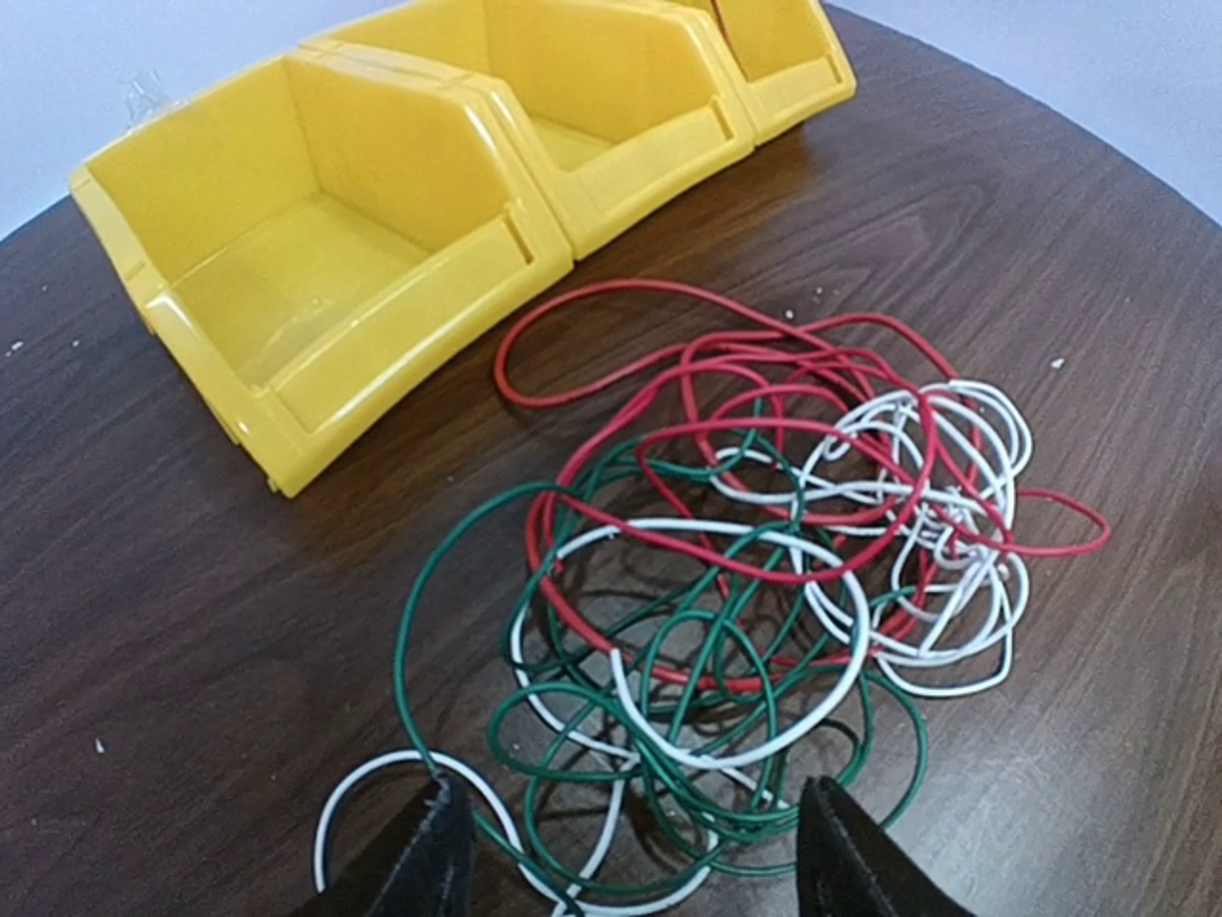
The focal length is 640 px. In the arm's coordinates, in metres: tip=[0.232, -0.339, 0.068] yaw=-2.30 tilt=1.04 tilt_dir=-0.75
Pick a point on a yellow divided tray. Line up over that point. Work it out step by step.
Yellow divided tray: pixel (329, 220)
Spot straight below the gripper: (624, 834)
Gap right in the image ~ -0.139 m
Gap up in the image ~ 0.235 m
Image right, in the arm's axes = (cos(yaw), sin(yaw)) = (cos(-2.30), sin(-2.30)) = (-0.666, -0.746)
Image up, in the arm's axes = (-sin(yaw), cos(yaw)) = (0.746, -0.666)
Move = gap right * image right + gap up * image up = -0.139 * (-0.666, -0.746) + 0.235 * (0.746, -0.666) = (0.268, -0.053) m
Goal = tip + move = (0.232, -0.339) + (0.268, -0.053) = (0.500, -0.392) m
Distance to move = sqrt(0.268**2 + (-0.053)**2) = 0.273 m
Lined up to begin with (within 0.02 m)? 0.273 >= 0.02, so no
